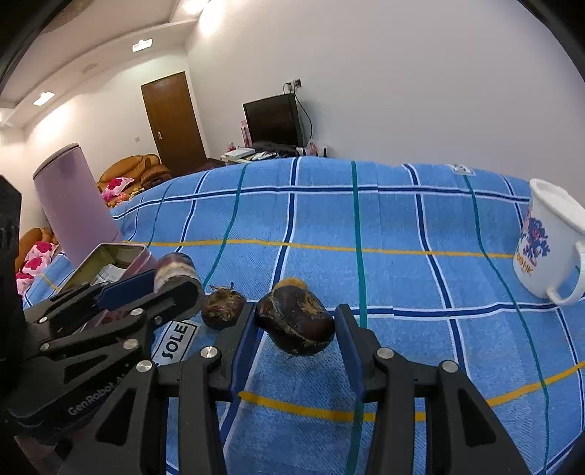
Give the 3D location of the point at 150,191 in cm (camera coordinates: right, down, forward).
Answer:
(-27.9, -11.7, 35.7)

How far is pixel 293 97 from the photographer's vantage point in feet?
4.37

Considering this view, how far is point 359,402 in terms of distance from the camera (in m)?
0.11

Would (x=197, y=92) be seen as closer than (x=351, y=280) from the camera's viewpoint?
No

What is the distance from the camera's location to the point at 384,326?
0.15 meters

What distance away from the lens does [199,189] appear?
313mm

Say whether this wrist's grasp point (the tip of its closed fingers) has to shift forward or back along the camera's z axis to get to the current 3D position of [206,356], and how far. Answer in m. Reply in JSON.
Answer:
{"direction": "back", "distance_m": 0.058}

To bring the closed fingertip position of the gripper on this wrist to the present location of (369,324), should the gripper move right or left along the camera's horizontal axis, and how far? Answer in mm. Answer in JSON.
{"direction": "right", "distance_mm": 52}

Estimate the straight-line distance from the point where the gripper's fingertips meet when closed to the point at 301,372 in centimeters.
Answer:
4.4

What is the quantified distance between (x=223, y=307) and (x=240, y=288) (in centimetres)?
4.1

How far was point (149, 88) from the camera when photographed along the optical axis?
2539 millimetres

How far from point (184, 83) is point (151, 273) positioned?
181.99 inches

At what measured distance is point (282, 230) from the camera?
0.26 metres

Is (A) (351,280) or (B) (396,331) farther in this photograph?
(A) (351,280)

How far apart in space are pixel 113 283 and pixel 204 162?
4562 millimetres

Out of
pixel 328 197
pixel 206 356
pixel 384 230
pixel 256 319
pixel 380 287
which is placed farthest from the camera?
pixel 328 197

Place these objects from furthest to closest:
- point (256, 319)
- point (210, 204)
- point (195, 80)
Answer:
point (195, 80), point (210, 204), point (256, 319)

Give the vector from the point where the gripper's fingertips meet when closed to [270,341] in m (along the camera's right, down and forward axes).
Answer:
(-0.020, 0.029, 0.025)

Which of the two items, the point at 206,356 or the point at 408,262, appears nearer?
the point at 206,356

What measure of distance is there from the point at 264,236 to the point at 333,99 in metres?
1.42

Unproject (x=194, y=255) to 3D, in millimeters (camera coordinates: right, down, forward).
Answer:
(-124, 5, 257)

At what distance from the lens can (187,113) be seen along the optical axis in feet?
10.68

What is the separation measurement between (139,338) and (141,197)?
1.299 feet

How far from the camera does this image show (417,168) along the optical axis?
0.771 ft

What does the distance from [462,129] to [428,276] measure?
3.408 feet

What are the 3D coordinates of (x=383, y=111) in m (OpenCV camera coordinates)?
(0.496, -0.787, 1.014)

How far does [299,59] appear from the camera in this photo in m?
1.20
